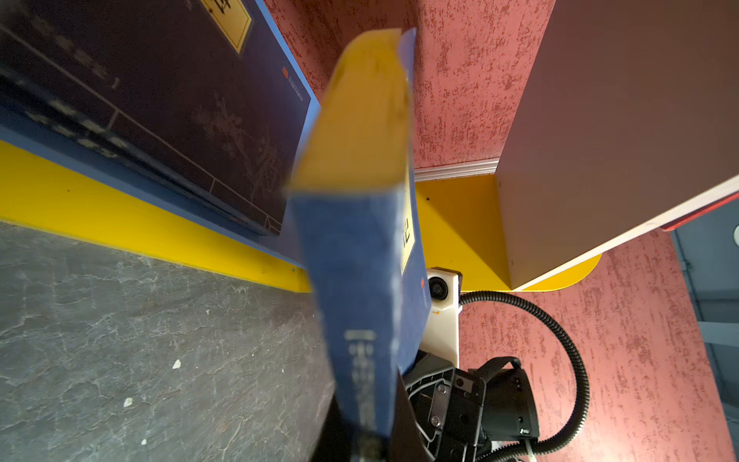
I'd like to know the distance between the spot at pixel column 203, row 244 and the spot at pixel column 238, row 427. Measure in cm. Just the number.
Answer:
24.8
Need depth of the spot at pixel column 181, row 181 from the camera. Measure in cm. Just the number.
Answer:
13.2
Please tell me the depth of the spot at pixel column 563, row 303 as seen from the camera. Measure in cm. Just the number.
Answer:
76.7
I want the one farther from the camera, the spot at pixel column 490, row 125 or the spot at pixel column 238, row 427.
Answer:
spot at pixel column 490, row 125
